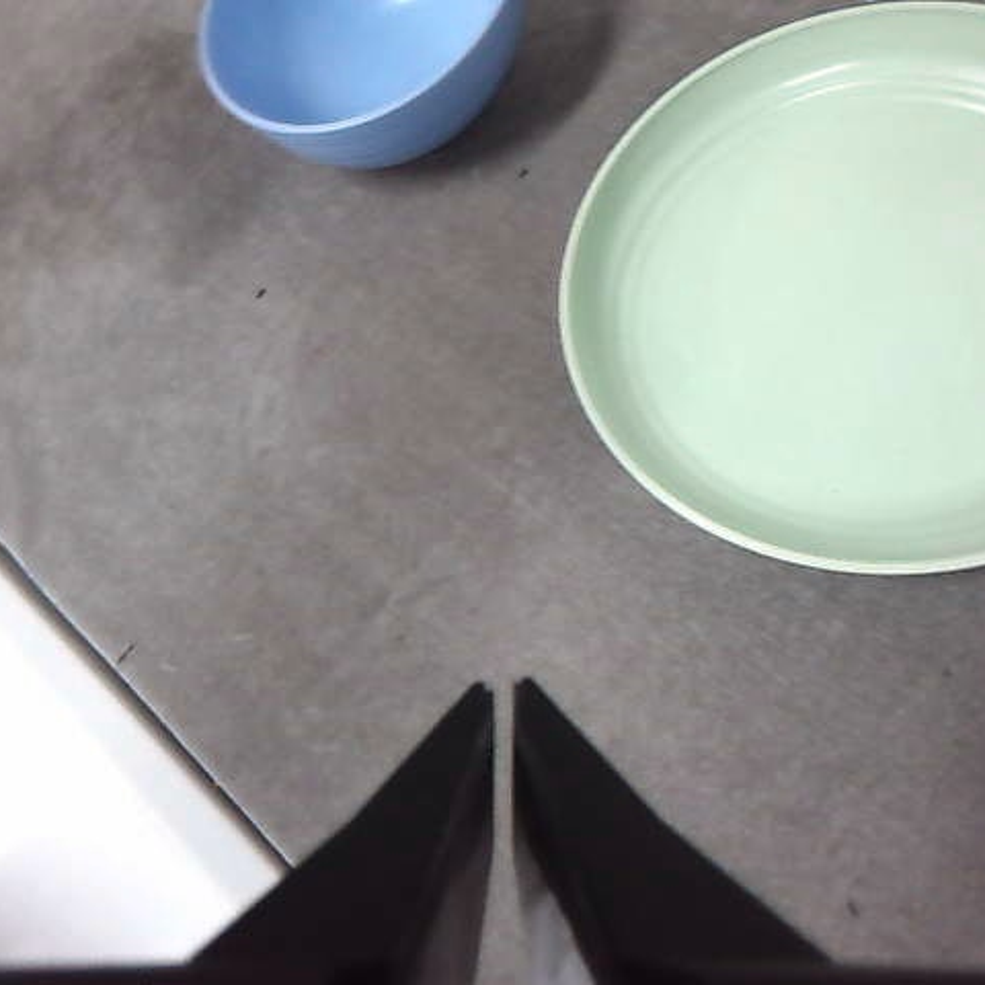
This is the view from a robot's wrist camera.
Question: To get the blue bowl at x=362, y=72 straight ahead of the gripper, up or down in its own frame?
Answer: Go up.

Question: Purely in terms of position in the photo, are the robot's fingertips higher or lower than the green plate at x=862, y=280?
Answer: In the photo, the robot's fingertips appear lower than the green plate at x=862, y=280.

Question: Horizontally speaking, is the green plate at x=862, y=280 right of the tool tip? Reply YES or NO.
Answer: YES

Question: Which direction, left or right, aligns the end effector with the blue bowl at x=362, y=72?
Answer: For the blue bowl at x=362, y=72, it's left.

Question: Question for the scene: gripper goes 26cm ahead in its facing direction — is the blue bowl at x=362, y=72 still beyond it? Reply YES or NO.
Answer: YES

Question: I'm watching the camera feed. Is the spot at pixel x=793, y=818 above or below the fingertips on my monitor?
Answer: The spot at pixel x=793, y=818 appears below the fingertips in the shot.

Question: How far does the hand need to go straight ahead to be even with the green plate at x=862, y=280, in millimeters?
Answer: 215mm in the pointing direction.

